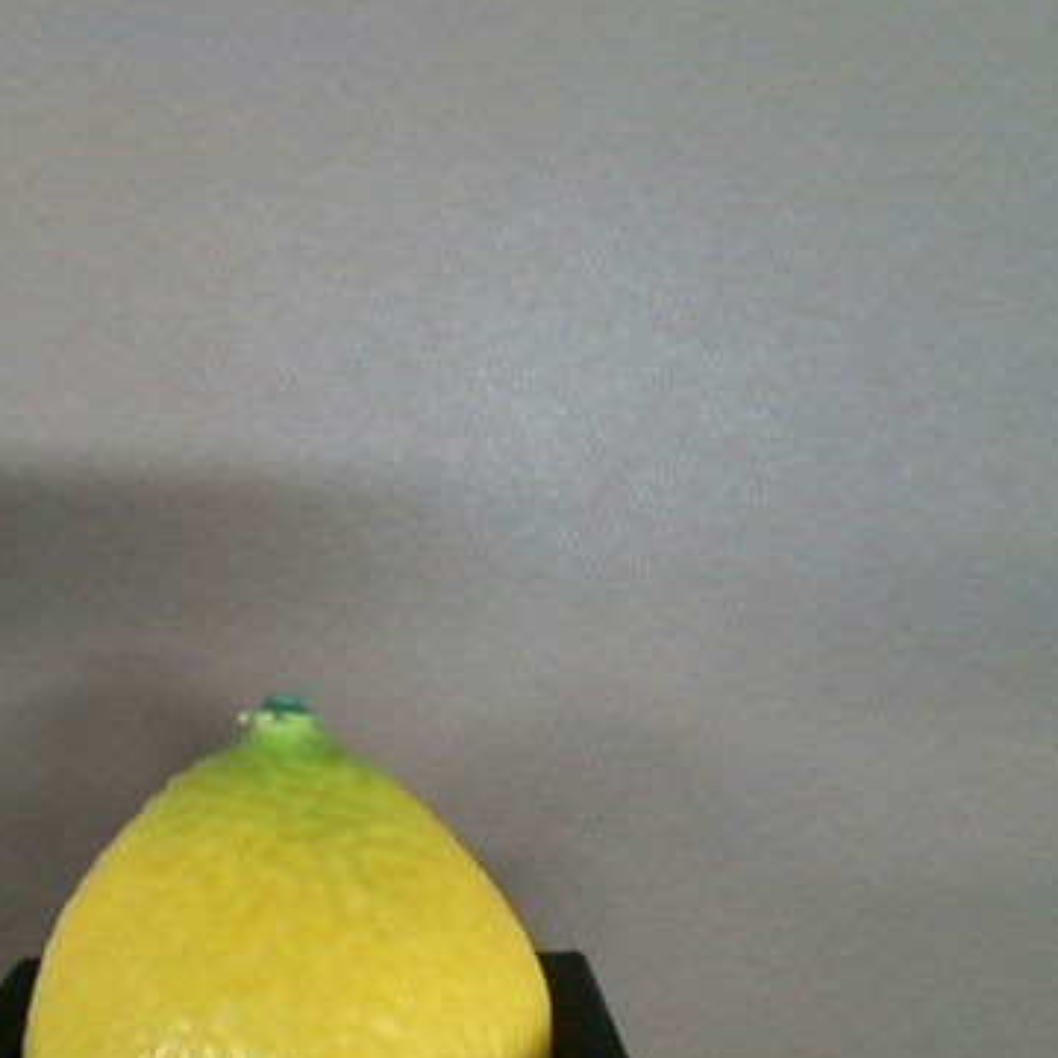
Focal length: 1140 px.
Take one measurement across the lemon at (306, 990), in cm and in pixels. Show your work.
True size: about 5.6 cm
Edge pixels: (36, 990), (545, 990)
Apparent size = 545 - 36 = 509 px
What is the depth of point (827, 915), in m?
0.21
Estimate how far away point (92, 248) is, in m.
0.19
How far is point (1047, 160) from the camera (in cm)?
19.8
